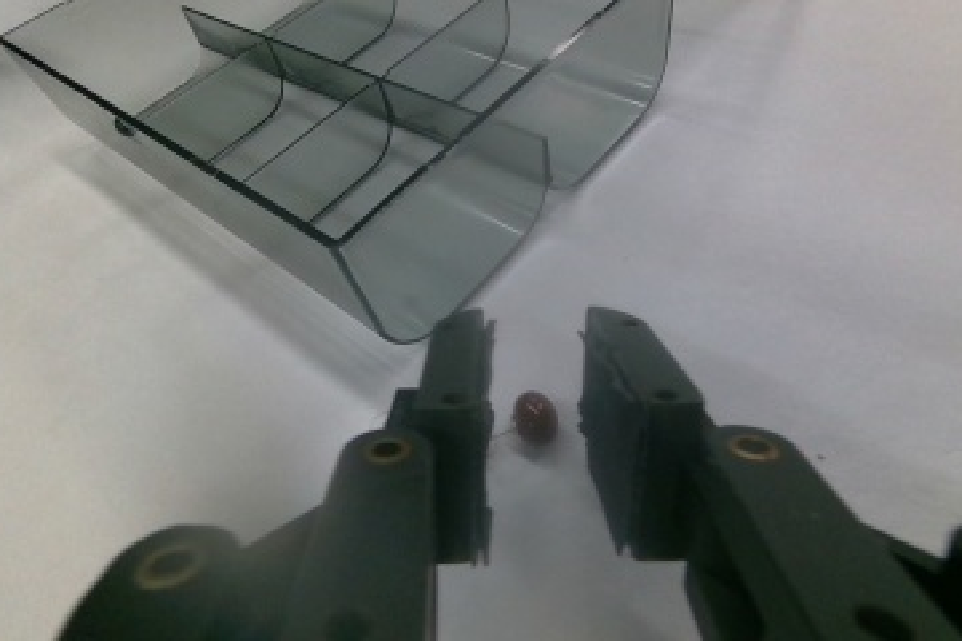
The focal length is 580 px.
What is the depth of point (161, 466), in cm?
13.7
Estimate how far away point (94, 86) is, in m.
0.22
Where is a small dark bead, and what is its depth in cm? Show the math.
Position in the image: (535, 412)
Endpoints: (535, 393), (535, 442)
Span in the image = 442 - 393 = 49 px
Actual span ≈ 1.0 cm
Depth = focal length × actual span / span in the image = 580 × 1.0 / 49 = 11.8 cm
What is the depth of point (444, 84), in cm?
19.4
